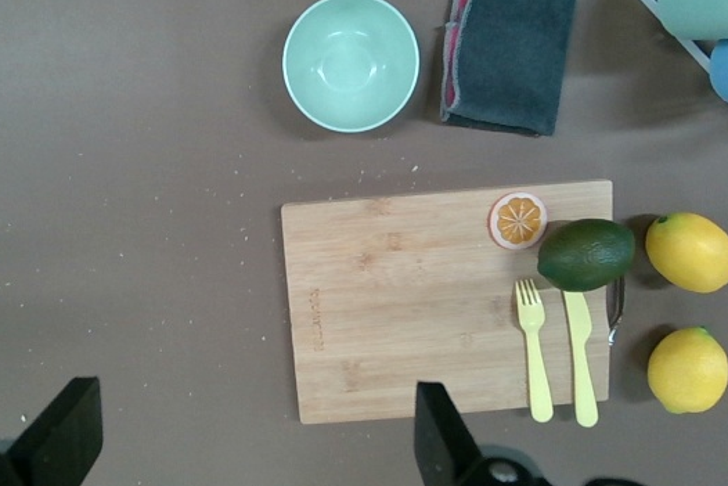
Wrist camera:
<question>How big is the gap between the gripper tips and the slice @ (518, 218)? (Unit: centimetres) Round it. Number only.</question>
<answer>43</answer>
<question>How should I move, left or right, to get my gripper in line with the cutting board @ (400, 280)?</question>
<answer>right</answer>
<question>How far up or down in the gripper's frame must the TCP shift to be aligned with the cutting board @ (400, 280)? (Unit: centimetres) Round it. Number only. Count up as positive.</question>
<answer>-7</answer>
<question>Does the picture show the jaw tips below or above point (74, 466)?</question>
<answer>above</answer>
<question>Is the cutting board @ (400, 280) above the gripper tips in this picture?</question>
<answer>yes</answer>
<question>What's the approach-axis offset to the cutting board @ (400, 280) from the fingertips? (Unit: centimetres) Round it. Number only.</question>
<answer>37</answer>
